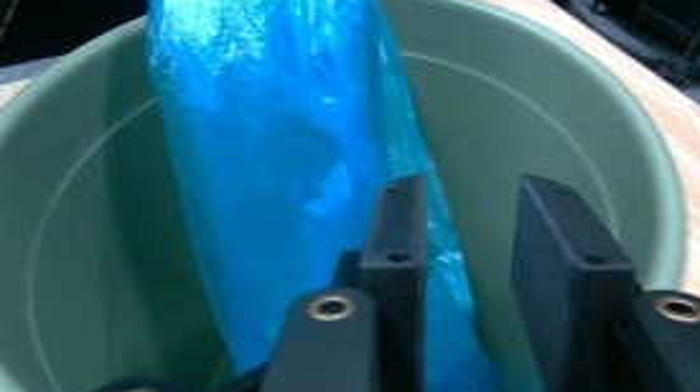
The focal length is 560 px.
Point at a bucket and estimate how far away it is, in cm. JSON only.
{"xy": [627, 148], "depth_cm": 19.0}
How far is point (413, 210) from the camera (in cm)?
9.2
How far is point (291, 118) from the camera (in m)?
0.169
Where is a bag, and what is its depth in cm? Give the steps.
Pixel: (271, 110)
Edge pixels: (184, 207), (421, 140)
Size in pixels = sqrt((421 - 184)^2 + (207 - 140)^2) = 246 px
Physical size: about 8.1 cm
Distance = focal length * physical size / size in pixels = 560 * 8.1 / 246 = 18.4 cm
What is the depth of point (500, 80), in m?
0.245
